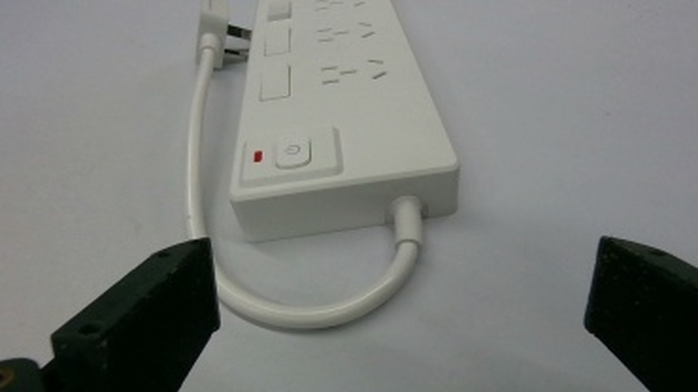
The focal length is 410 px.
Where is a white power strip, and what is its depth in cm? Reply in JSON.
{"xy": [342, 146], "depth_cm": 16.1}
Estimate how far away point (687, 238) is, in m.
0.147
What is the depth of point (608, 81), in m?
0.218
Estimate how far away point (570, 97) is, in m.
0.211
